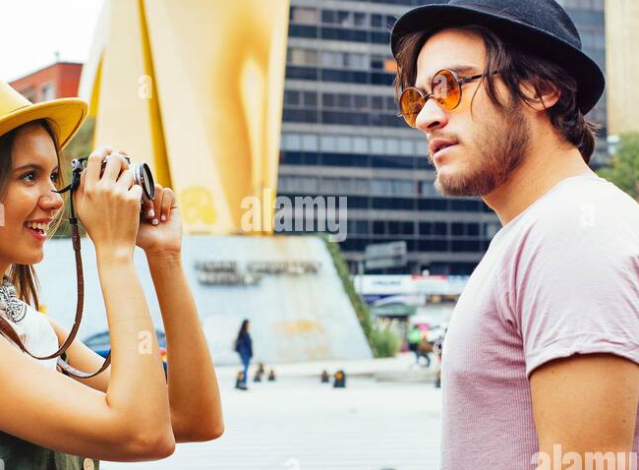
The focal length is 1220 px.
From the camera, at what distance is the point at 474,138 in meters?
2.09

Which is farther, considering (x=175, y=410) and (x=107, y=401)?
(x=175, y=410)

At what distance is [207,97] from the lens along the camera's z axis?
3125 centimetres

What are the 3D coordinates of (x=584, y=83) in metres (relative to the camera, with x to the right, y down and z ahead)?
(0.46, -0.26, 2.14)

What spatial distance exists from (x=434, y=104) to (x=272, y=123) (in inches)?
1180

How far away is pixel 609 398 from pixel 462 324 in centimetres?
30

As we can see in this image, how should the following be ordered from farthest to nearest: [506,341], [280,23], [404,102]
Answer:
[280,23] → [404,102] → [506,341]

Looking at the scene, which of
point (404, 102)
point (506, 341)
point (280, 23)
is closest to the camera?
point (506, 341)

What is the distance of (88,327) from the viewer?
30.9 metres

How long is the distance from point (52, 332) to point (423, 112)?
881 millimetres

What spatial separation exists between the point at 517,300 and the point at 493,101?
38 cm

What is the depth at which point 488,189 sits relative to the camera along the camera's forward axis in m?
2.11

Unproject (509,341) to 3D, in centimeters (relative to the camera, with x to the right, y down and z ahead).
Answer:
(30, 17, 191)

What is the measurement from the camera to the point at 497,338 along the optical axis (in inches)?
75.5

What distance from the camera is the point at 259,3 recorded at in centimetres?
3149

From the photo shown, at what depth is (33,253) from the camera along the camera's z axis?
7.68 feet

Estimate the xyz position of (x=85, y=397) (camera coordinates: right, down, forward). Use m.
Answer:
(-0.39, 0.27, 2.01)

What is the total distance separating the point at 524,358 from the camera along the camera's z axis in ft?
6.22

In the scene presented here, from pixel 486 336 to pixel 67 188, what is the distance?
825 mm

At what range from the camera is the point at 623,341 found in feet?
5.76

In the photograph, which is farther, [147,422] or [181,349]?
[181,349]

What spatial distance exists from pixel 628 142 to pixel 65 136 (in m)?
64.3

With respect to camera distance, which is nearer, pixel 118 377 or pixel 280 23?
pixel 118 377
